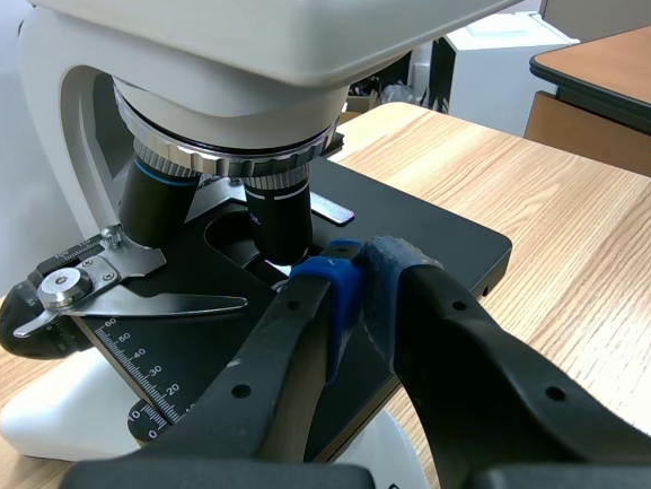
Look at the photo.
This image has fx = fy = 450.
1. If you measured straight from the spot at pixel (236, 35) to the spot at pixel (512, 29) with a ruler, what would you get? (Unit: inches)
80.7
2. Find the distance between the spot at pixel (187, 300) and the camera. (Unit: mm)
157
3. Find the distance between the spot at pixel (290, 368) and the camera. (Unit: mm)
75
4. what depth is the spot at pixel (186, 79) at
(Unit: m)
0.096
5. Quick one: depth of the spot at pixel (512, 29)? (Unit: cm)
178.4
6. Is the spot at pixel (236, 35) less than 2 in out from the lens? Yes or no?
No
